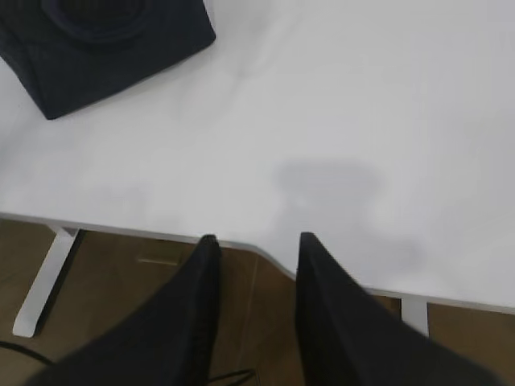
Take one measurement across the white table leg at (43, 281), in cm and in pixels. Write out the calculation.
Actual size ≈ 6.9 cm
Edges: (34, 278), (53, 286)
Apparent size = √((53 − 34)² + (286 − 278)²) = 21 px
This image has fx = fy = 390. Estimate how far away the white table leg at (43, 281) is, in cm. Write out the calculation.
Depth = focal length × actual size ÷ apparent size = 390 × 6.9 ÷ 21 = 128.1 cm
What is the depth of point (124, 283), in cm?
125.0
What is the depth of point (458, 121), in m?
0.432
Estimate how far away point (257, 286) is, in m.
1.226
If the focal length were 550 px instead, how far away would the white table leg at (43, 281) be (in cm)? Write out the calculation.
Depth = focal length × actual size ÷ apparent size = 550 × 6.9 ÷ 21 = 180.7 cm
